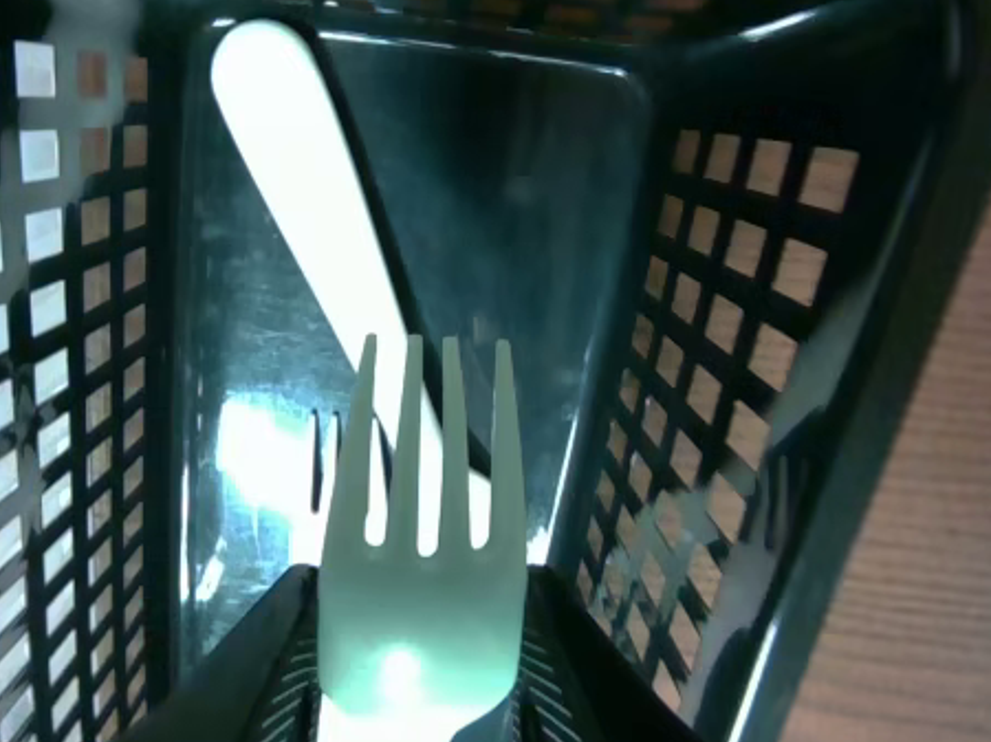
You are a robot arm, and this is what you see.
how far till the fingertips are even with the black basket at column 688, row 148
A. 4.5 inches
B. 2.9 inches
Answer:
B
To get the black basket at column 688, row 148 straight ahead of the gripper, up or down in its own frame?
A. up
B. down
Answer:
A
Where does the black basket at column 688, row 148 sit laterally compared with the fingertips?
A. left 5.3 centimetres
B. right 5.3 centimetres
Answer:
B
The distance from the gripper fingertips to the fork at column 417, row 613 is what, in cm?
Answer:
0.8 centimetres
